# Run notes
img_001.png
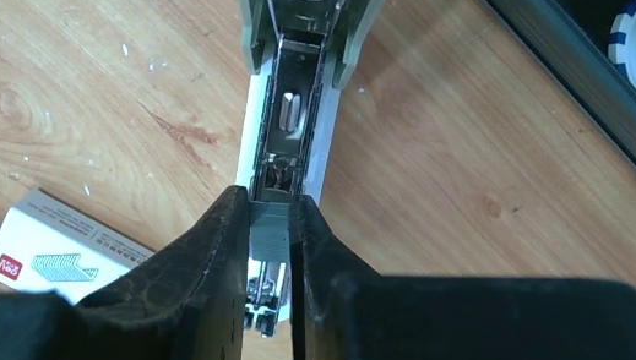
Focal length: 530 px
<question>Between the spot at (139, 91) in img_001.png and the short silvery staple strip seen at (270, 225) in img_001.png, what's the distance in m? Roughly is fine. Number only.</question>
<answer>0.07</answer>
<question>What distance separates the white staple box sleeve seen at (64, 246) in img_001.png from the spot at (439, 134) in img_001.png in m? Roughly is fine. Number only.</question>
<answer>0.14</answer>
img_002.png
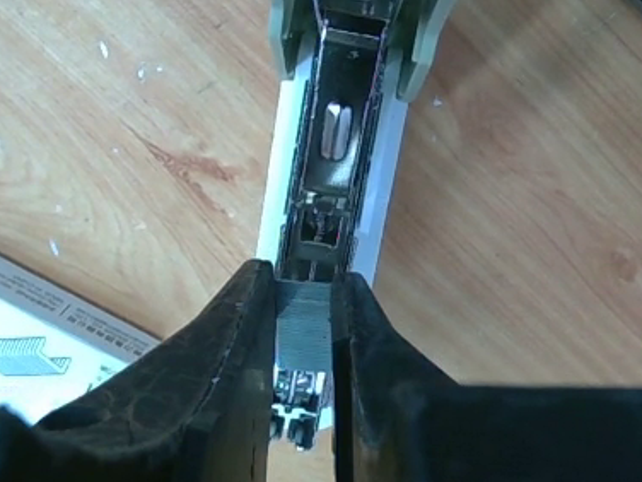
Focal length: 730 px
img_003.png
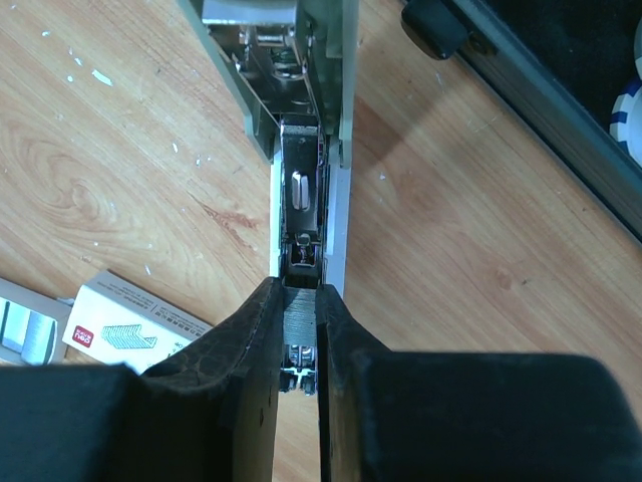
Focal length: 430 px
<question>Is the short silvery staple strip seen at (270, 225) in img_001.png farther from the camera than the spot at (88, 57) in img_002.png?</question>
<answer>No.</answer>
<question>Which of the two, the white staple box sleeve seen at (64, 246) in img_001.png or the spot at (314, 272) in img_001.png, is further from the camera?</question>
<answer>white staple box sleeve seen at (64, 246) in img_001.png</answer>
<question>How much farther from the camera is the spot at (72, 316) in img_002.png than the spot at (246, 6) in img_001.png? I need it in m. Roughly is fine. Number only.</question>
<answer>0.08</answer>
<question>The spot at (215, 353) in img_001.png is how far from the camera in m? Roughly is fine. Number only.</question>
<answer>0.08</answer>
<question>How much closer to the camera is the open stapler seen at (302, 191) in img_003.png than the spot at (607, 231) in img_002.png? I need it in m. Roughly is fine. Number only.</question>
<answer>0.05</answer>
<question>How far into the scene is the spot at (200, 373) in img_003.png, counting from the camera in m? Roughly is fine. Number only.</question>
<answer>0.07</answer>
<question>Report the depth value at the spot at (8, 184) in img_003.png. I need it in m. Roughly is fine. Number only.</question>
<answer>0.18</answer>
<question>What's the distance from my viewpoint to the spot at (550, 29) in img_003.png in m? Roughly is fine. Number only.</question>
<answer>0.12</answer>
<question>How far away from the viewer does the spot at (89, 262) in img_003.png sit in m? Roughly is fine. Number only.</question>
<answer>0.19</answer>
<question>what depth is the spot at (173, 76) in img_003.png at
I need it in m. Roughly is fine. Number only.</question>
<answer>0.16</answer>
